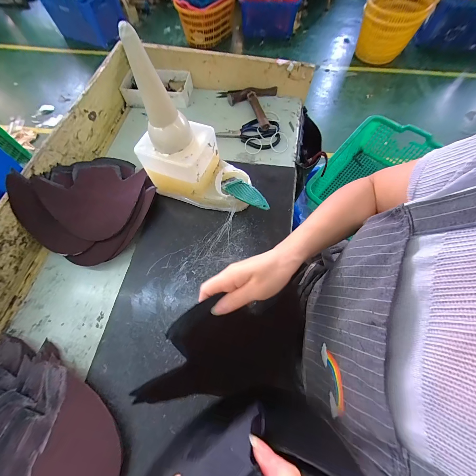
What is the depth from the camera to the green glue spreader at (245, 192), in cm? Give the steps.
Opposite edges: (221, 183), (269, 207)
Actual span across the line of sight ≈ 10.2 cm
Apparent span = √((269 − 221)² + (207 − 183)²) = 54 px
Focal length ≈ 210 px
Depth = focal length × actual span ÷ apparent span = 210 × 10.2 ÷ 54 = 39.7 cm
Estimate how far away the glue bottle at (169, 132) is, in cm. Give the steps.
Opposite edges: (118, 31), (247, 206)
Actual span across the line of sight ≈ 37.0 cm
Apparent span = √((247 − 118)² + (206 − 31)²) = 217 px
Depth = focal length × actual span ÷ apparent span = 210 × 37.0 ÷ 217 = 35.8 cm
